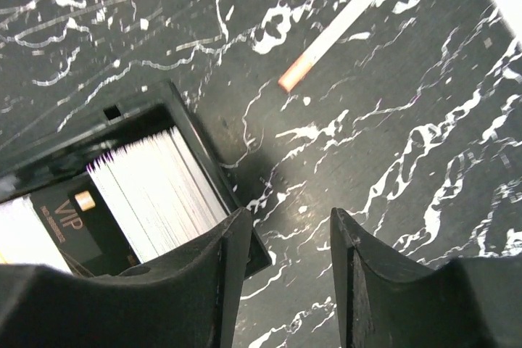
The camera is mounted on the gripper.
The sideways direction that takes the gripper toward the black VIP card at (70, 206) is left.
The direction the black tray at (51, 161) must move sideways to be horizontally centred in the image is right.
